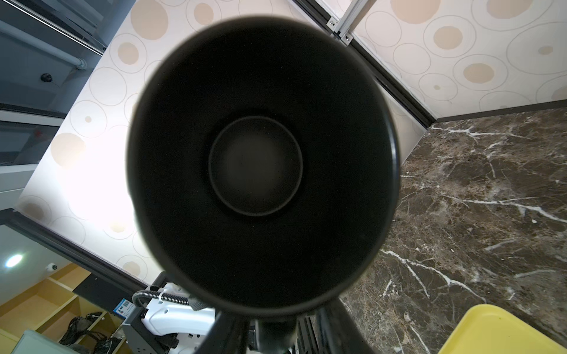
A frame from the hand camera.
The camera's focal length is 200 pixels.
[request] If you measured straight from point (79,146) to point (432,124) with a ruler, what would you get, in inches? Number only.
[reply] 44.4
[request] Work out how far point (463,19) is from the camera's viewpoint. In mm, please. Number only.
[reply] 401
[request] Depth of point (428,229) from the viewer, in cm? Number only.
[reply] 45.2
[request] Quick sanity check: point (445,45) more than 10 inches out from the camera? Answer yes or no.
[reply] yes
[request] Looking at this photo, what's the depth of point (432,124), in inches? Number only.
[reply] 25.8
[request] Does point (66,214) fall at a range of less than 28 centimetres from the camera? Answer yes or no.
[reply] no
